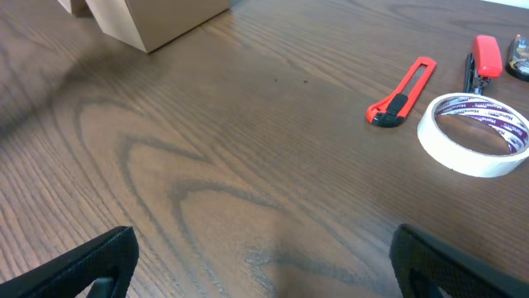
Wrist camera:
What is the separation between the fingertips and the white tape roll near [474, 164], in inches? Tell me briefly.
The white tape roll near [474, 164] sits 9.2 inches from the gripper's fingertips.
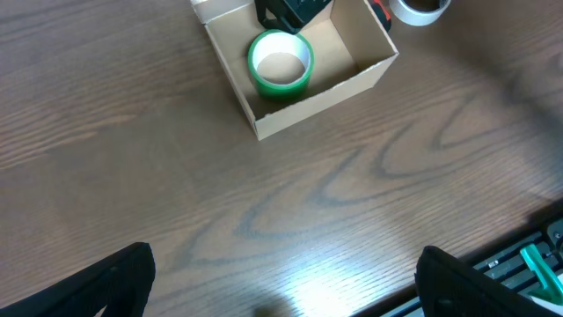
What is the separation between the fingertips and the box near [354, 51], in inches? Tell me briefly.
The box near [354, 51] sits 15.5 inches from the gripper's fingertips.
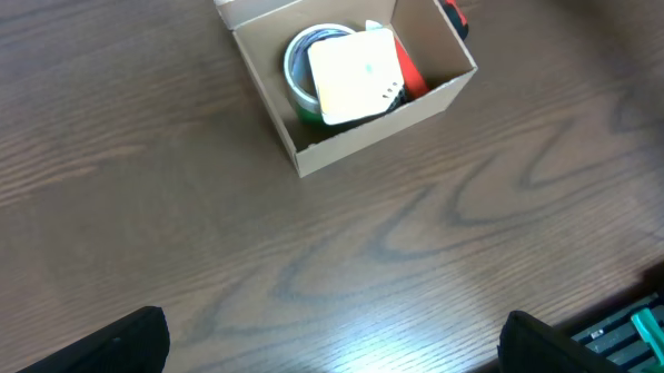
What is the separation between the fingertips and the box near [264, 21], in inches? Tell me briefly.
The box near [264, 21] sits 13.1 inches from the gripper's fingertips.
